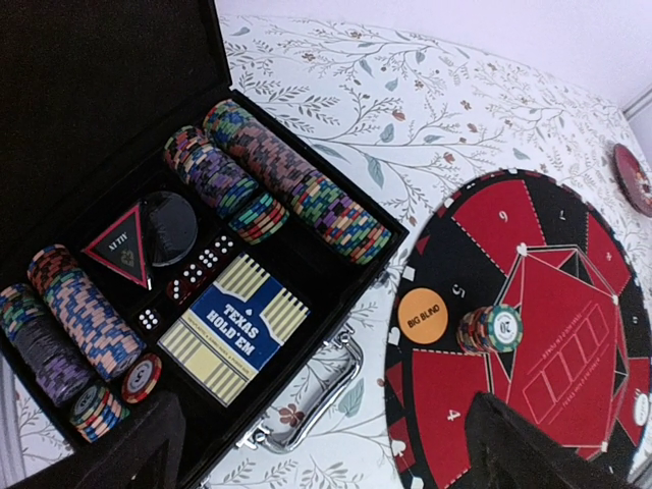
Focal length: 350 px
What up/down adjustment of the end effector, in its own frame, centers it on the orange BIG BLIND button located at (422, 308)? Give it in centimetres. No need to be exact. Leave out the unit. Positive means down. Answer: 9
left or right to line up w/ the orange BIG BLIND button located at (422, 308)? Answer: right
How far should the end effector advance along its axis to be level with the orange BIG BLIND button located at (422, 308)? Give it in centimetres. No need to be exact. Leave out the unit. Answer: 17
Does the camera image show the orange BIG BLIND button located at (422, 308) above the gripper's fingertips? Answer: yes
